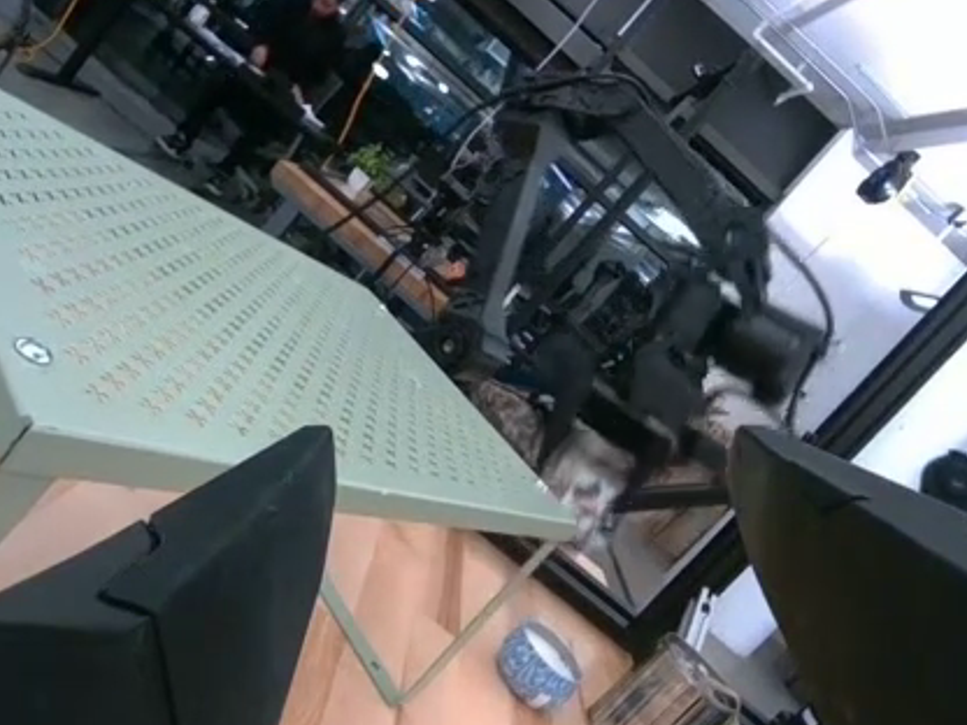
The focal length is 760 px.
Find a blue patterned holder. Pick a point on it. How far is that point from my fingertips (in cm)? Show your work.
Where the fingertips would meet: pixel (540, 468), depth ≈ 11.0 cm
Blue patterned holder: pixel (535, 663), depth ≈ 58.0 cm
Forward = object depth − fingertip depth = 58.0 − 11.0 = 47.0 cm
Right of the fingertips ≈ 4.1 cm
Down from the fingertips ≈ 23.4 cm
Straight-line distance = √(forward² + right² + down²) = √(47.0² + 4.1² + 23.4²) = 52.7 cm
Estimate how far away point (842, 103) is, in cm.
399.9
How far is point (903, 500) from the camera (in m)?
0.080
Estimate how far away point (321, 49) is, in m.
3.694
